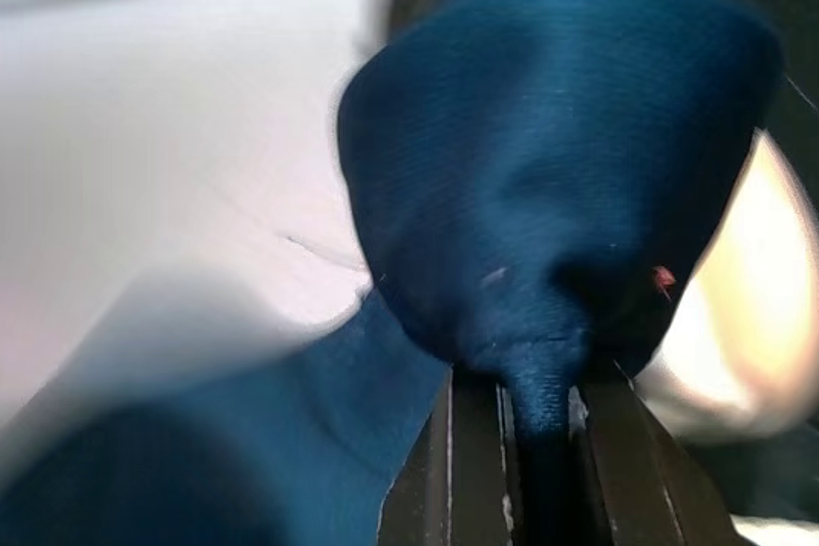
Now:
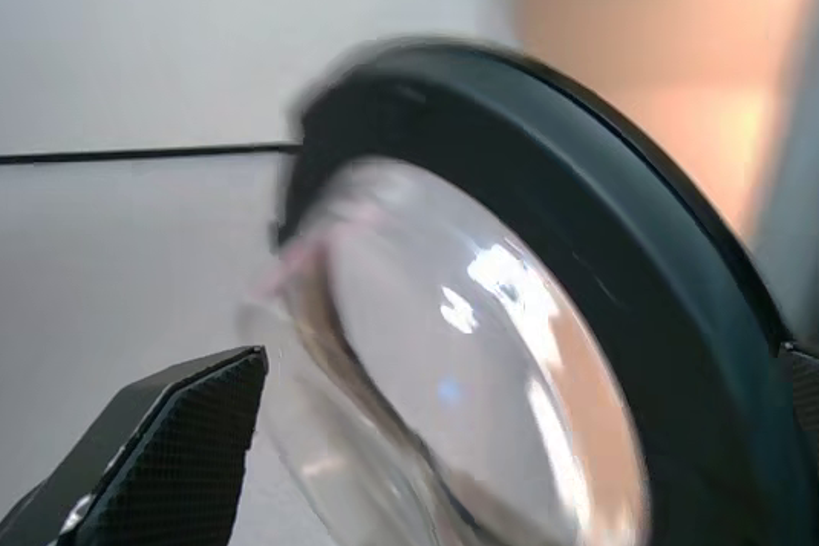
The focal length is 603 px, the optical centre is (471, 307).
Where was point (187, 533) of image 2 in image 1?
on the gripper
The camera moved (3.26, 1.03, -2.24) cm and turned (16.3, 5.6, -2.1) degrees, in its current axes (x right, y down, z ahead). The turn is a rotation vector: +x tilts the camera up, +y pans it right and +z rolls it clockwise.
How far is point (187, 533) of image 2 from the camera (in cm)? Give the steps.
Same point in image 1: it moves with the camera, so can't triangulate
Depth by eye: about 7.9 cm
